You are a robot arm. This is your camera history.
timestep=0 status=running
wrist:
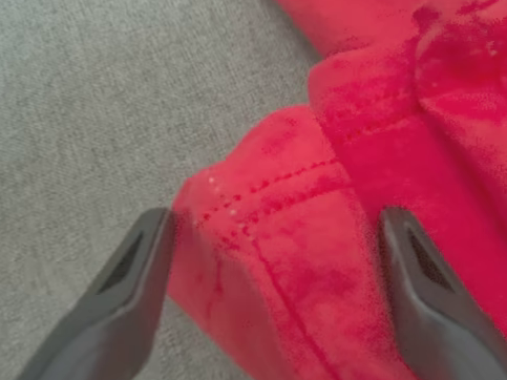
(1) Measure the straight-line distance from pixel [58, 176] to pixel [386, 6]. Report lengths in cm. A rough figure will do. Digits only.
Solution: 10
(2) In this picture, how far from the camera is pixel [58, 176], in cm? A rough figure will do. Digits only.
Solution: 15
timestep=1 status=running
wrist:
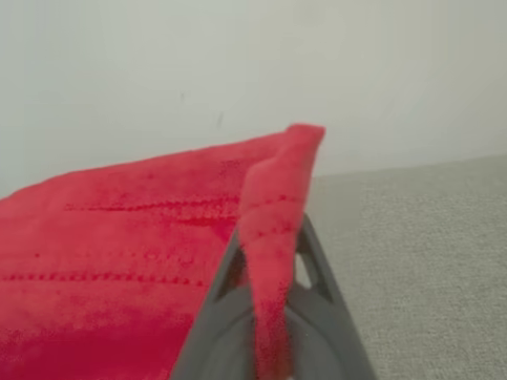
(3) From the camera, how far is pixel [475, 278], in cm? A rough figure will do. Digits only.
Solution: 27
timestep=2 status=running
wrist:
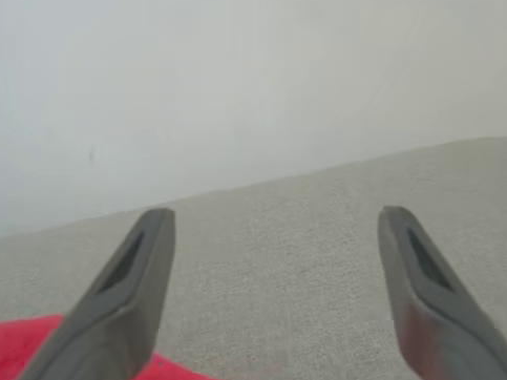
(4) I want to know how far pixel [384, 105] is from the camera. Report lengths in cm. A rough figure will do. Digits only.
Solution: 58
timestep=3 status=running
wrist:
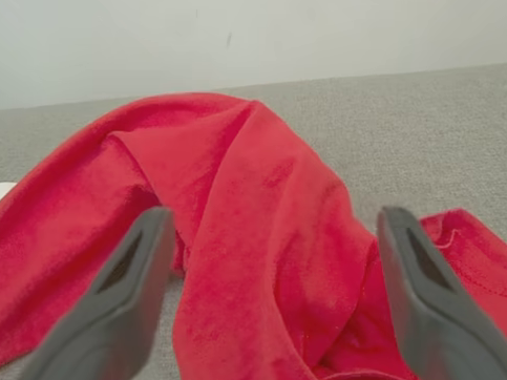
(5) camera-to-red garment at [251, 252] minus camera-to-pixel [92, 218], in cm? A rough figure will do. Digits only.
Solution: -4
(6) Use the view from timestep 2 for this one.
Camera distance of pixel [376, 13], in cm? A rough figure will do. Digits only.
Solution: 54
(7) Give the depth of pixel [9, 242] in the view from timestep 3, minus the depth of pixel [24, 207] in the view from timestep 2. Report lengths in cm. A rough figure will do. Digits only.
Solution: -35
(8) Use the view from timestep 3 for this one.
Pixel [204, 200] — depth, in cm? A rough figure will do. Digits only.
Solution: 24
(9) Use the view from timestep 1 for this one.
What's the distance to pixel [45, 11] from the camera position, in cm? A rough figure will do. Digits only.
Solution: 50
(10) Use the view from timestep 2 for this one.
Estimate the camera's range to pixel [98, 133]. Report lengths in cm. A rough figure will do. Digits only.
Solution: 57
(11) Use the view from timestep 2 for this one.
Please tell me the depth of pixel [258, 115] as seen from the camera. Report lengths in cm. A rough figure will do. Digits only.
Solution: 58
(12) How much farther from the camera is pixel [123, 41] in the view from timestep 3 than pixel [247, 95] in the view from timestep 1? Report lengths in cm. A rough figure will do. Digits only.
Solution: 11
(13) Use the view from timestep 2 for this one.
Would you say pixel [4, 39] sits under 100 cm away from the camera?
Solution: Yep.
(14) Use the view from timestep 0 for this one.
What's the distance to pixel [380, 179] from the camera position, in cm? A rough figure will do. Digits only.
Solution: 11
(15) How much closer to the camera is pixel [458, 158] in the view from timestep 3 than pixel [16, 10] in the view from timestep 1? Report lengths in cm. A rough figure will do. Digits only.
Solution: 18
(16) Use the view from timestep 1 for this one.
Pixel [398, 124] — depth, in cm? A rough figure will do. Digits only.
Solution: 52
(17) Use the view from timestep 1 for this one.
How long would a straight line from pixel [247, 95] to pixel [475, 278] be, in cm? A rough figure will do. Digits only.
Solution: 32
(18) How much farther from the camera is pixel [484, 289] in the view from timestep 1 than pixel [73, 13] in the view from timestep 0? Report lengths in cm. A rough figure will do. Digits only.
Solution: 10
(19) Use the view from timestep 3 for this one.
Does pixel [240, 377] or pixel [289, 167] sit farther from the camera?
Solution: pixel [289, 167]
